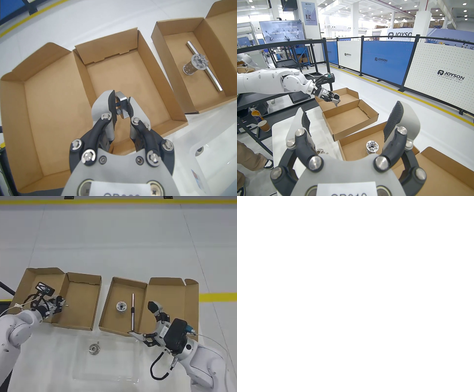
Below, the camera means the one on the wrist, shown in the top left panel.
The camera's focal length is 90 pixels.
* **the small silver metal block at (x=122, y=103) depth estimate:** 12.6 cm
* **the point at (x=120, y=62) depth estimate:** 31.5 cm
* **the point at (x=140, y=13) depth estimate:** 38.0 cm
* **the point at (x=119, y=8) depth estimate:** 39.2 cm
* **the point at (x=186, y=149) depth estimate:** 26.3 cm
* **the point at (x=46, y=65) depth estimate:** 26.2 cm
